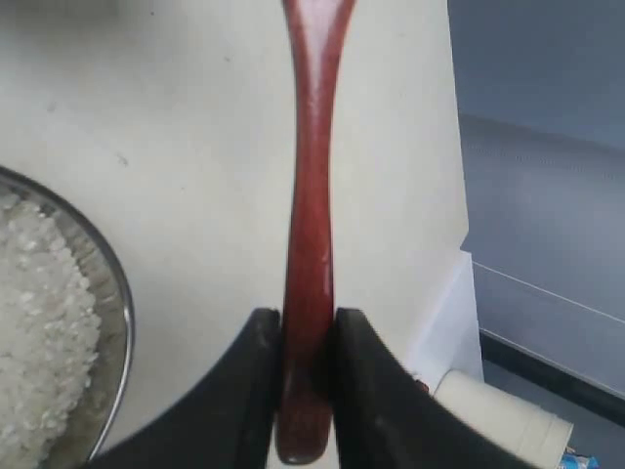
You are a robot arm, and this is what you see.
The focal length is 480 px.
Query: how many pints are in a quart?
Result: two pints
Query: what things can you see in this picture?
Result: there's a long reddish-brown utensil, dark gripper fingers, a round container of whitish grains, a pale table and a white cylinder-shaped object.
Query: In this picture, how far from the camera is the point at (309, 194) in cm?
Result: About 10.4 centimetres
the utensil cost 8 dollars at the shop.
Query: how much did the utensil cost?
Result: the utensil cost 8 dollars.
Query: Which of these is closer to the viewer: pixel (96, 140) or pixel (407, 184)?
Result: Pixel (96, 140)
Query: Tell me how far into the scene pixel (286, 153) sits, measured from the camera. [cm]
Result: About 30.0 centimetres
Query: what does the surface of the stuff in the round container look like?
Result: it looks grainy and lumpy, made of lots of small whitish, see-through bits.
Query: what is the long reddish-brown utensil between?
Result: its lower end is between the two dark gripper fingers.
